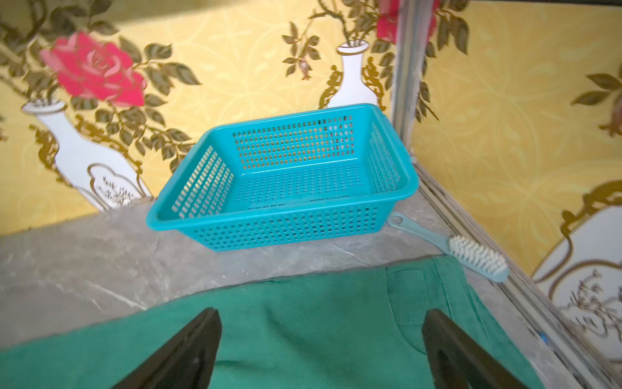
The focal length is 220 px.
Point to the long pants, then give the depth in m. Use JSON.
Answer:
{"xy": [319, 324], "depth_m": 0.259}

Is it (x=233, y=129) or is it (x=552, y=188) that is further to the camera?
(x=233, y=129)

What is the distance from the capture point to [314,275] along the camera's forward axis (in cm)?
30.4

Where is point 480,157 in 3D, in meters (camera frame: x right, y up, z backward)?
(0.255, 0.054, -0.334)

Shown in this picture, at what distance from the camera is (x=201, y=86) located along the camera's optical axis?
1.360ft

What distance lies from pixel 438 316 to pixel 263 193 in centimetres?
39.1

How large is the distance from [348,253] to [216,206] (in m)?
0.25

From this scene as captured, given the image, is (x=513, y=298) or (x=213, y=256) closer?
(x=513, y=298)

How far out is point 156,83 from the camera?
15.57 inches

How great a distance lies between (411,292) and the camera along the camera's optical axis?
0.28 m

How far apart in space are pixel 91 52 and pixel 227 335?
0.46m

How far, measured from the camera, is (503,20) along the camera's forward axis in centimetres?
26.2

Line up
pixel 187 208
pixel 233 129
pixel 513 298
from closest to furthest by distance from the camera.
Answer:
pixel 513 298 → pixel 187 208 → pixel 233 129

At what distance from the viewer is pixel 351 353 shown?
23.5 cm

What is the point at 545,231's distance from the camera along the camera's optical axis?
0.27m

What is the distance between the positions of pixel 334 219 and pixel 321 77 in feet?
0.98

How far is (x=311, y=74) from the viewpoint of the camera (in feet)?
1.46

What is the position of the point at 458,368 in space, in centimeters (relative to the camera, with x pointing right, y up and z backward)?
(4.7, -5.3, -7.1)
